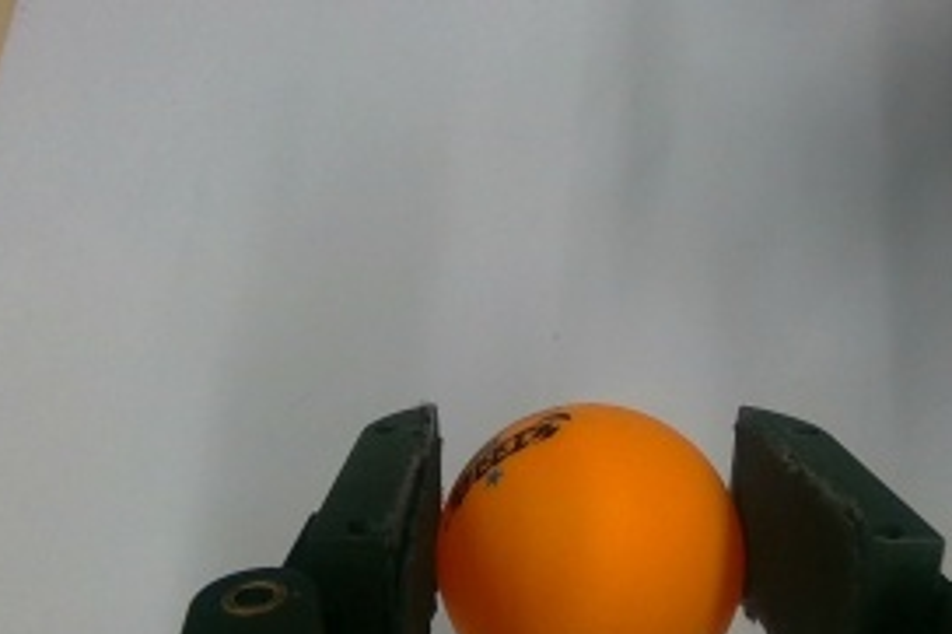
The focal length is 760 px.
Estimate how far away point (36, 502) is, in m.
0.259
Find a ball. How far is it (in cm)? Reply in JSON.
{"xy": [589, 558], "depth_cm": 7.4}
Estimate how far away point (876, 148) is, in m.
0.246
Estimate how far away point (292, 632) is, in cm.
6.2
